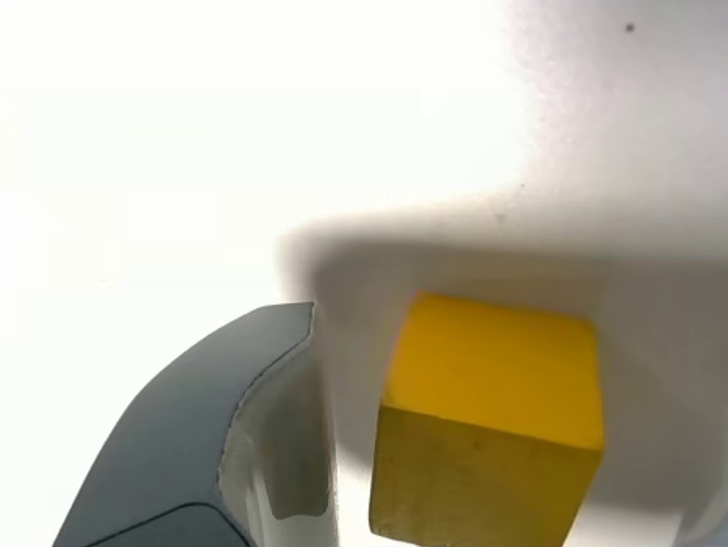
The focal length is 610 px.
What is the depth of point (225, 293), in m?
0.161
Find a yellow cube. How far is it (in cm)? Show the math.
Location: (485, 425)
Edge pixels: (380, 411), (602, 451)
Apparent size = √((602 − 380)² + (451 − 411)²) = 226 px
Physical size ≈ 3.9 cm
Depth = focal length × physical size / apparent size = 610 × 3.9 / 226 = 10.5 cm
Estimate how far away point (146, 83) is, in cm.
13.1
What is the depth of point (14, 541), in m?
0.298
